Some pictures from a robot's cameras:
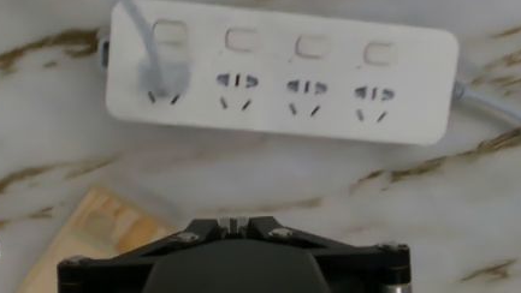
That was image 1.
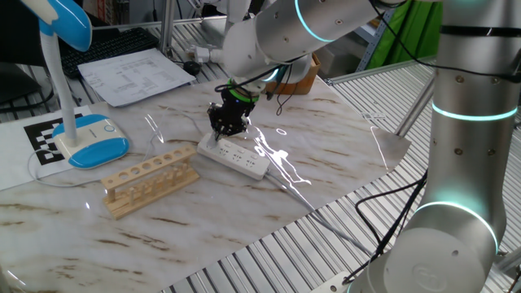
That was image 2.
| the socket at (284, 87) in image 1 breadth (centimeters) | 7.2 |
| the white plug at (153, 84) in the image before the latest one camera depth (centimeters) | 31.9 |
